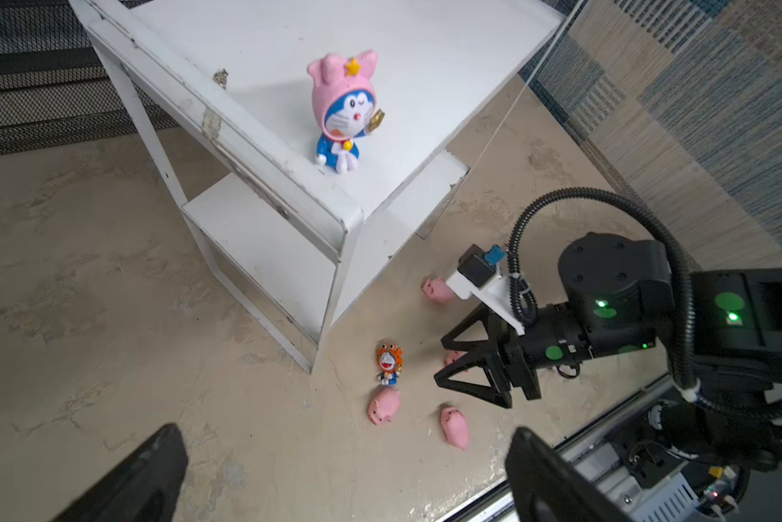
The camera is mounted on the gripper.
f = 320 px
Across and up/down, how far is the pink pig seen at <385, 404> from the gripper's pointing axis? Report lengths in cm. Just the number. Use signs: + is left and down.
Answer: [-5, 25]
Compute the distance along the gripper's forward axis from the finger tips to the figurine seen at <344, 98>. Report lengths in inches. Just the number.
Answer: 3
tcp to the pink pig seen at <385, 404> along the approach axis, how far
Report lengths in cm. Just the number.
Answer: 23
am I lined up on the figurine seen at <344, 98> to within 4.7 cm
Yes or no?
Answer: no
